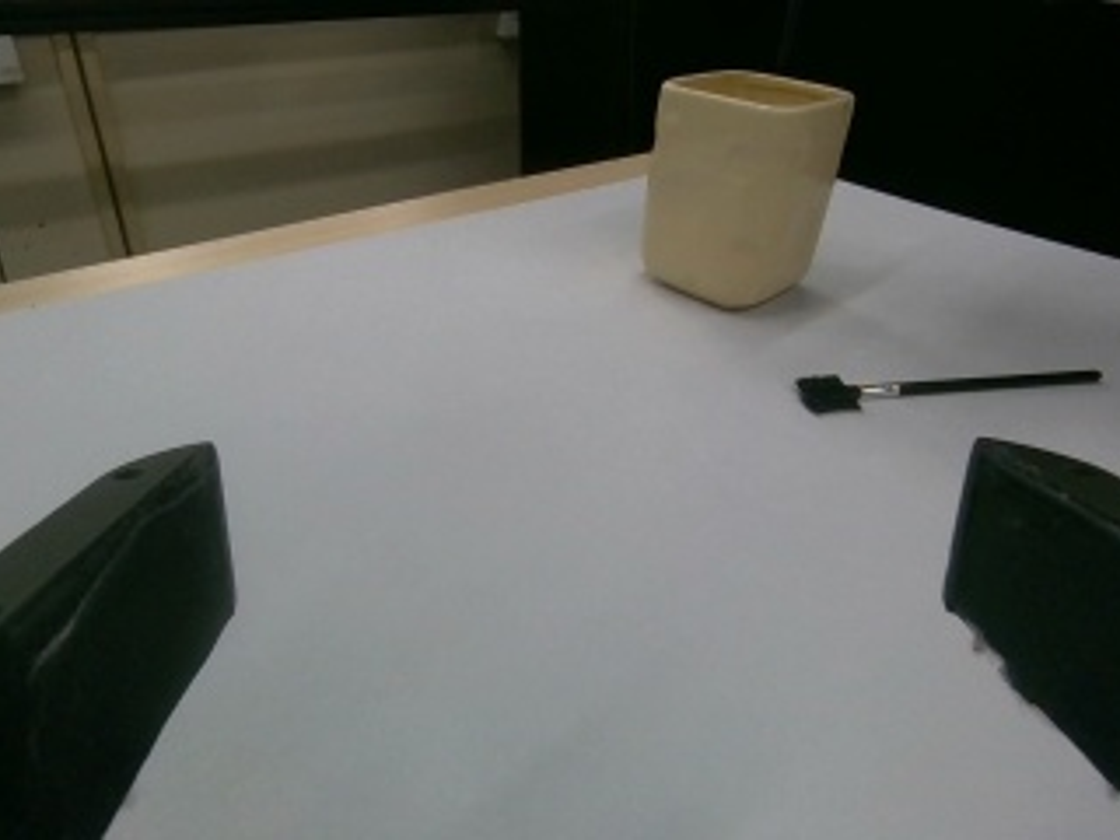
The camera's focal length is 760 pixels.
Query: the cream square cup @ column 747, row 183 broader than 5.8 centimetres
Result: Yes
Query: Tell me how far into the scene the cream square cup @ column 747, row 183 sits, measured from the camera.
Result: 38.3 centimetres
